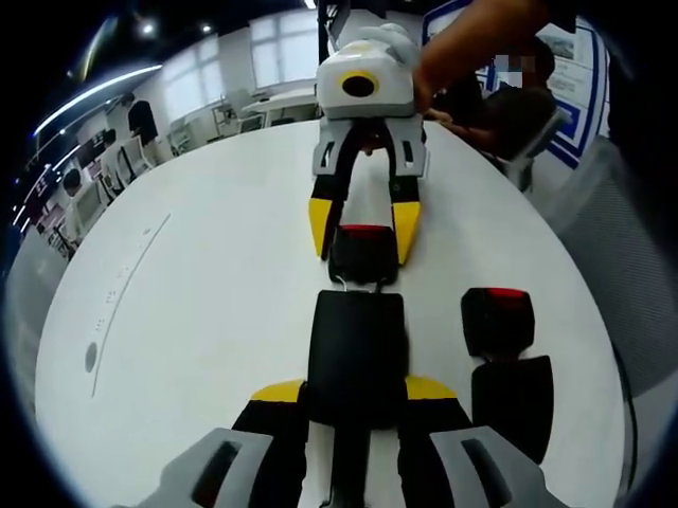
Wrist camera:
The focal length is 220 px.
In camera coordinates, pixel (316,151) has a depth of 17.9 cm.
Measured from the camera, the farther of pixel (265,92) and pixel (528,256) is pixel (265,92).
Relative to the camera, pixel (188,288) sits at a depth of 17.3 cm.
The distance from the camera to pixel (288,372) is 12.7 cm.
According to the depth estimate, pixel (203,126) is 261.5 cm from the camera.
